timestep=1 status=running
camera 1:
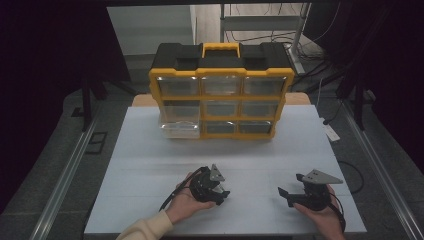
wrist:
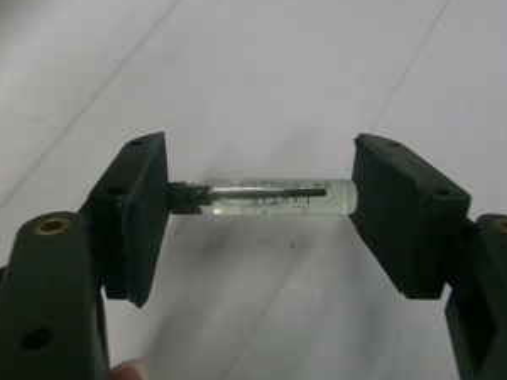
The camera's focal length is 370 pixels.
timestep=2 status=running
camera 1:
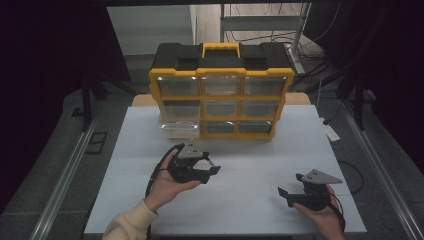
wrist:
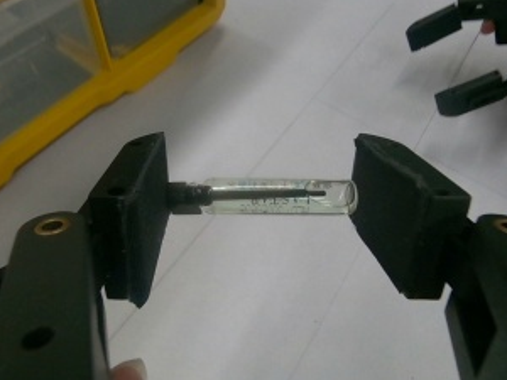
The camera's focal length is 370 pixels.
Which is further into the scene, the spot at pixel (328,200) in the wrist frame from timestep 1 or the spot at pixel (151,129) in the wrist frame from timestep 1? Out of the spot at pixel (328,200) in the wrist frame from timestep 1 and the spot at pixel (151,129) in the wrist frame from timestep 1, the one further from the camera is the spot at pixel (151,129) in the wrist frame from timestep 1.
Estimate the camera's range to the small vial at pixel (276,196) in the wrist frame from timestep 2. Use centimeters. The small vial at pixel (276,196) in the wrist frame from timestep 2 appears at a camera distance of 9.2 centimeters.
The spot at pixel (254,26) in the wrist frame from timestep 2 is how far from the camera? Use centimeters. The spot at pixel (254,26) in the wrist frame from timestep 2 appears at a camera distance of 36.9 centimeters.
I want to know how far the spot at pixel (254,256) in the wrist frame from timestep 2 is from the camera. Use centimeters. The estimated depth of the spot at pixel (254,256) in the wrist frame from timestep 2 from the camera is 23.6 centimeters.
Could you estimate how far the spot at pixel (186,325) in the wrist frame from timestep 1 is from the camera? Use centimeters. From where the picture was taken, the spot at pixel (186,325) in the wrist frame from timestep 1 is about 11.2 centimeters away.
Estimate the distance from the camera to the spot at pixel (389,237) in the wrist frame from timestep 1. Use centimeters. The depth of the spot at pixel (389,237) in the wrist frame from timestep 1 is 9.3 centimeters.
